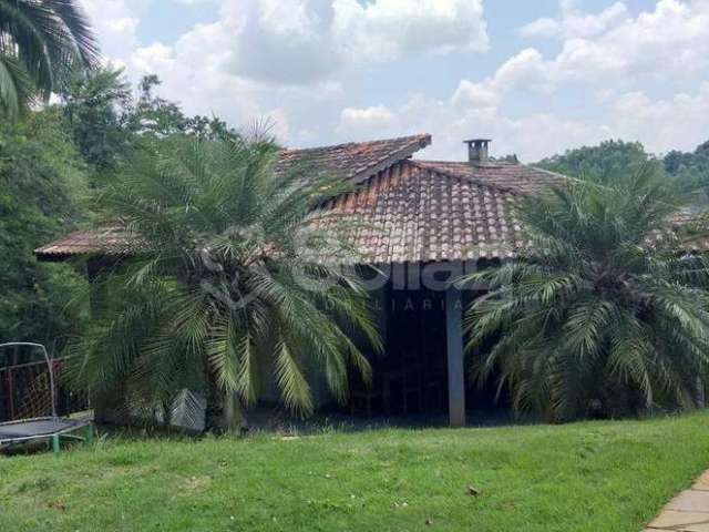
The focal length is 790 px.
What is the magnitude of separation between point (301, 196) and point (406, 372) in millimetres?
4818

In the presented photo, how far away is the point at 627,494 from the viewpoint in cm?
584

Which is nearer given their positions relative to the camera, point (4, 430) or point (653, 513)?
point (653, 513)

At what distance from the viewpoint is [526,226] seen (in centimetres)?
1121

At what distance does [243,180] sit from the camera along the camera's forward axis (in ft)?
33.2

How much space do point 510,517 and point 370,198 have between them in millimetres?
9323

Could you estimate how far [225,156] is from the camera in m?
10.5

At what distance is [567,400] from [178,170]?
19.1ft

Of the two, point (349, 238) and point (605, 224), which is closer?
point (605, 224)

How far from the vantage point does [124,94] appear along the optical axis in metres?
30.2

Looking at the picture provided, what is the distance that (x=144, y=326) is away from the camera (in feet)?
33.1

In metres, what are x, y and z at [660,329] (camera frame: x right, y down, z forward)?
(3.96, 0.82, 10.20)

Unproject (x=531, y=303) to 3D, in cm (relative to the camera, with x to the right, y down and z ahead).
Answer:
(234, 49, 1047)

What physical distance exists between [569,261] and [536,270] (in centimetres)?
46

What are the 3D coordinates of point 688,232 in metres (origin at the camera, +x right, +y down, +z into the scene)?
(4.59, -0.46, 10.84)

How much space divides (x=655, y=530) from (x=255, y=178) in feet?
21.8

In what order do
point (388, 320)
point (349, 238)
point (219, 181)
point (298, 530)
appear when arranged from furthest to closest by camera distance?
point (388, 320)
point (349, 238)
point (219, 181)
point (298, 530)

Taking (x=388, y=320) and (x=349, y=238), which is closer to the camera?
(x=349, y=238)

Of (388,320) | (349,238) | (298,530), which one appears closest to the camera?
(298,530)

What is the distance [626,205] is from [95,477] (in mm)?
7346

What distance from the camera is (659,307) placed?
33.2ft

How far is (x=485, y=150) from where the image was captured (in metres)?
18.8

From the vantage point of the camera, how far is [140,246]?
10.3 meters
